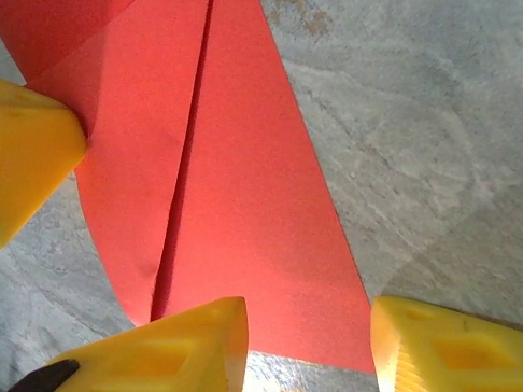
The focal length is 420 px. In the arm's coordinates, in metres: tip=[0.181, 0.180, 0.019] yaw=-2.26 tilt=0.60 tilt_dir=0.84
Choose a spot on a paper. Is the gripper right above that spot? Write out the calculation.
Paper: at (252, 218)
Going straight down, the gripper lands at: (328, 295)
Gap right in the image ≈ -0.021 m
Gap up in the image ≈ 0.015 m
Image right, in the arm's axes = (cos(yaw), sin(yaw)) = (cos(-2.26), sin(-2.26)) = (-0.636, -0.772)
Image up, in the arm's axes = (-sin(yaw), cos(yaw)) = (0.772, -0.636)
Move = gap right × image right + gap up × image up = -0.021 × (-0.636, -0.772) + 0.015 × (0.772, -0.636) = (0.025, 0.007) m
Target = tip + move = (0.181, 0.180) + (0.025, 0.007) = (0.206, 0.187) m
Distance to move = √(0.025² + 0.007²) = 0.026 m
Lined up (within 0.02 m)? 0.026 ≥ 0.02, so no
